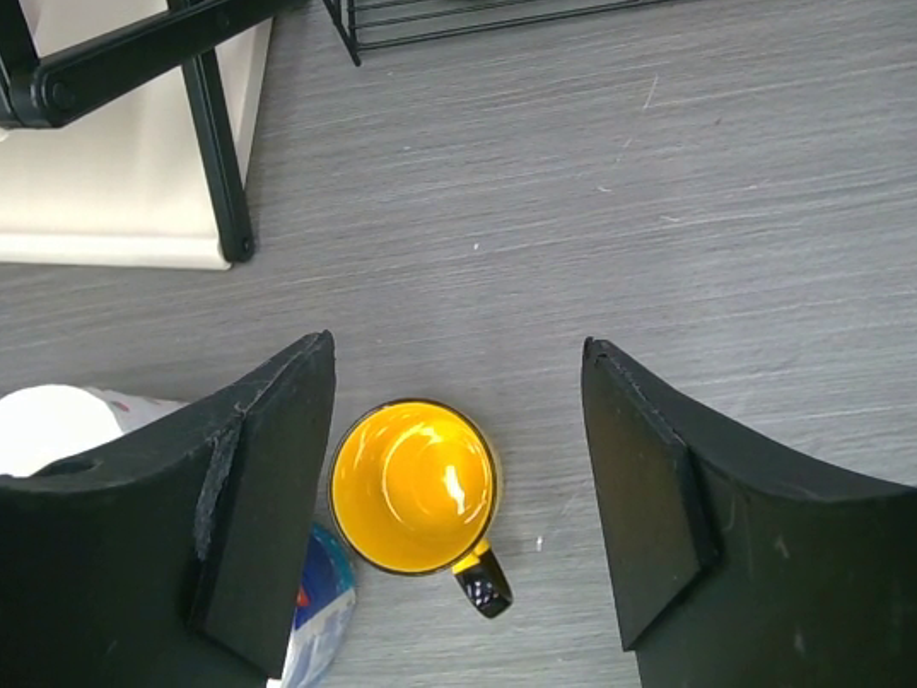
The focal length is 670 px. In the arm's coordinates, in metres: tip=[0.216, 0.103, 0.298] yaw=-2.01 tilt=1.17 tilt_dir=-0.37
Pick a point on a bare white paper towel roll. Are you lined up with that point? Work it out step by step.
Bare white paper towel roll: pixel (41, 424)
Spot straight below the gripper: (535, 434)
Offset right in the picture ≈ -0.246 m
Offset up in the picture ≈ -0.003 m
Picture right, in the arm's axes = (cos(yaw), sin(yaw)) = (cos(-2.01), sin(-2.01)) = (-0.425, -0.905)
Picture up, in the arm's axes = (-sin(yaw), cos(yaw)) = (0.905, -0.425)
Move = offset right × picture right + offset up × picture up = -0.246 × (-0.425, -0.905) + (-0.003) × (0.905, -0.425) = (0.102, 0.224) m
Target = tip + move = (0.216, 0.103) + (0.102, 0.224) = (0.318, 0.327) m
Distance to move = √(0.102² + 0.224²) = 0.246 m
Lined up (within 0.02 m)? 0.246 ≥ 0.02, so no
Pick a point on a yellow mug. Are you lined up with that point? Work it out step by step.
Yellow mug: pixel (414, 466)
Spot straight below the gripper: (535, 434)
Offset right in the picture ≈ -0.074 m
Offset up in the picture ≈ -0.021 m
Picture right, in the arm's axes = (cos(yaw), sin(yaw)) = (cos(-2.01), sin(-2.01)) = (-0.425, -0.905)
Picture up, in the arm's axes = (-sin(yaw), cos(yaw)) = (0.905, -0.425)
Move = offset right × picture right + offset up × picture up = -0.074 × (-0.425, -0.905) + (-0.021) × (0.905, -0.425) = (0.012, 0.076) m
Target = tip + move = (0.216, 0.103) + (0.012, 0.076) = (0.228, 0.179) m
Distance to move = √(0.012² + 0.076²) = 0.077 m
Lined up (within 0.02 m)? 0.077 ≥ 0.02, so no
